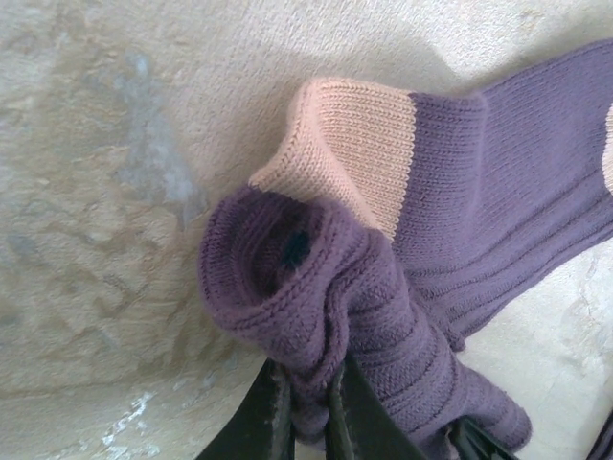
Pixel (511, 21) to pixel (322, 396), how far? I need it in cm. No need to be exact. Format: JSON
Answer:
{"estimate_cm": 12}
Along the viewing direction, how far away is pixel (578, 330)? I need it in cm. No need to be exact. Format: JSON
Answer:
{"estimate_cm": 22}
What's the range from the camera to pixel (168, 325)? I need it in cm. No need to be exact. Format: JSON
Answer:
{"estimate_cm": 9}
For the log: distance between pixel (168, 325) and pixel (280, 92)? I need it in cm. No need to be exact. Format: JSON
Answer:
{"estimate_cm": 6}
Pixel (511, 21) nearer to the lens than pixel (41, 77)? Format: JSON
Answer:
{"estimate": false}
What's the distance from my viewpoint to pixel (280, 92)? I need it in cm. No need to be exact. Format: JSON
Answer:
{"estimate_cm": 9}
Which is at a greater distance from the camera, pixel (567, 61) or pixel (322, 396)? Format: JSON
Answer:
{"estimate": "pixel (567, 61)"}
